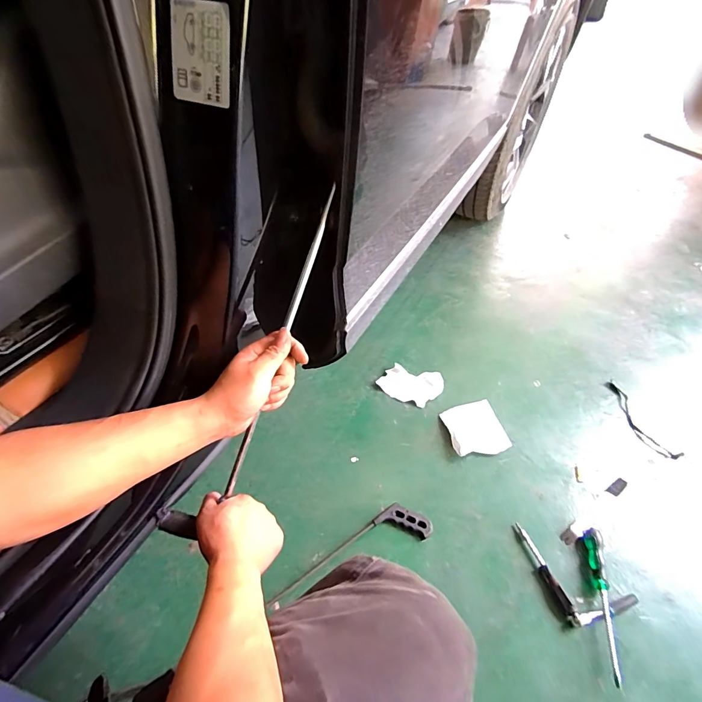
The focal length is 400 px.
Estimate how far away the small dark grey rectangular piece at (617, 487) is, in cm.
93.1
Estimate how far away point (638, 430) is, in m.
1.054
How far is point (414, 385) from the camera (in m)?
1.079
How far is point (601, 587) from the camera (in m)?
0.754
